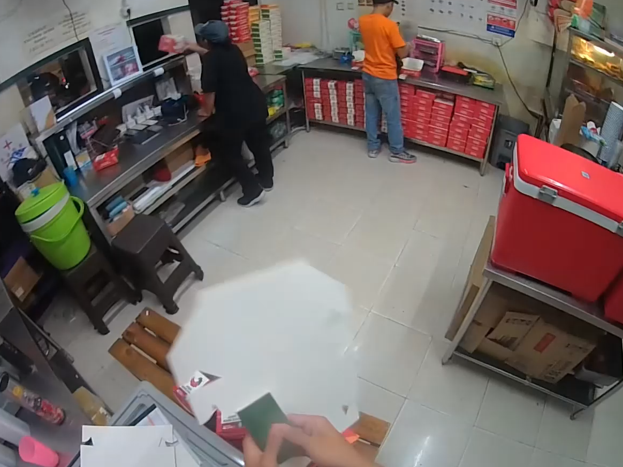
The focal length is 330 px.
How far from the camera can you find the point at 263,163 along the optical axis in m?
2.616

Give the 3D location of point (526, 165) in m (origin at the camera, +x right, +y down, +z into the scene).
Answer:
(0.629, -0.210, 0.800)

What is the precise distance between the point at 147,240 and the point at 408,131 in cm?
239.6

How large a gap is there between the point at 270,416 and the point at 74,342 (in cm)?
207.3

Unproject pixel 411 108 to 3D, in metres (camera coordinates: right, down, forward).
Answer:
(0.904, -1.142, 2.734)

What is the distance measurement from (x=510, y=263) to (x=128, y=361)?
159.3 centimetres

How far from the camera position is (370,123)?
9.385 feet

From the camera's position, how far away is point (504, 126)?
2.629 meters

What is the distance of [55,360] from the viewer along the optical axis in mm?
1279

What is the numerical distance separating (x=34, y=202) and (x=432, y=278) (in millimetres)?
2397

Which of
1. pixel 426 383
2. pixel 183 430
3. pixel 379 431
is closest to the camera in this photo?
pixel 183 430

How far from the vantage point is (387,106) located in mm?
2666

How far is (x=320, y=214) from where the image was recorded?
2398mm

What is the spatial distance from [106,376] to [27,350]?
958 millimetres

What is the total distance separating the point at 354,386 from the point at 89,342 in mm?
1998

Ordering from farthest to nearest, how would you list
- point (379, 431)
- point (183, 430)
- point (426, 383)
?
point (426, 383), point (379, 431), point (183, 430)

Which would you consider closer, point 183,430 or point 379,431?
point 183,430

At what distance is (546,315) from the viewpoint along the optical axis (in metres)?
1.026

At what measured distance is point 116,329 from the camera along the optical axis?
5.980ft

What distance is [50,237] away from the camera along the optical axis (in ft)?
4.612

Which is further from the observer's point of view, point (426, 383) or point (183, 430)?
point (426, 383)

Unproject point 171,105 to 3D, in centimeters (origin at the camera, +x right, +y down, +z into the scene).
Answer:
(-110.8, -105.1, 233.6)
